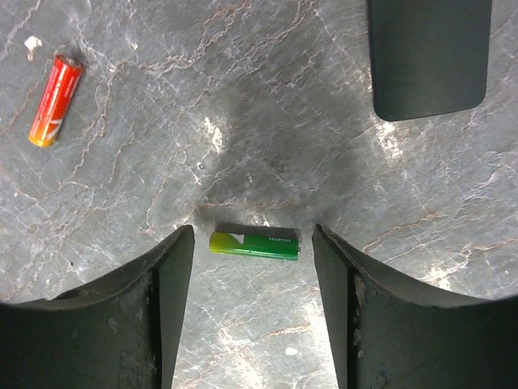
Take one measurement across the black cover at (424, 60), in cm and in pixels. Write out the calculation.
Actual size: about 4.0 cm
Edge pixels: (371, 60), (487, 60)
Size in the image = 487 - 371 = 116 px
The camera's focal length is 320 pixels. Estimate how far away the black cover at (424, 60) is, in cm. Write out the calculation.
Distance = focal length * actual size / size in the image = 320 * 4.0 / 116 = 11.0 cm
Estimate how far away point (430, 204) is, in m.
0.139
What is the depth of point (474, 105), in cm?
11.6
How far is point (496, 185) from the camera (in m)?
0.132
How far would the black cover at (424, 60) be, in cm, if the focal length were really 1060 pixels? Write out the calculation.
Distance = focal length * actual size / size in the image = 1060 * 4.0 / 116 = 36.6 cm
